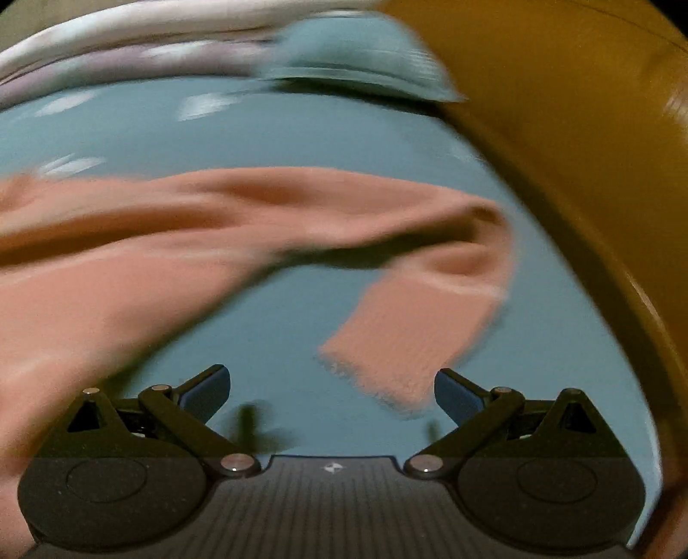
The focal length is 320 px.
Order the spot at (x=288, y=252) and the blue pillow @ (x=357, y=65) by distance to the camera: which is closest? The spot at (x=288, y=252) and the blue pillow @ (x=357, y=65) differ in depth, and the closer of them is the spot at (x=288, y=252).
Order the spot at (x=74, y=266) and the spot at (x=308, y=191) by distance to the camera: which is closest? The spot at (x=74, y=266) and the spot at (x=308, y=191) differ in depth, and the closer of them is the spot at (x=74, y=266).
Order the spot at (x=428, y=352) and the spot at (x=367, y=447) by distance to the camera: which is closest? The spot at (x=428, y=352) and the spot at (x=367, y=447) differ in depth, and the closer of them is the spot at (x=367, y=447).
Order the spot at (x=117, y=305) and the spot at (x=241, y=151) by distance to the camera: which is closest? The spot at (x=117, y=305) and the spot at (x=241, y=151) differ in depth, and the closer of them is the spot at (x=117, y=305).
How far is the blue pillow @ (x=357, y=65) to the spot at (x=241, y=151)? Give it in inches. The estimated distance from the spot at (x=241, y=151) to the blue pillow @ (x=357, y=65) is 15.9 in.
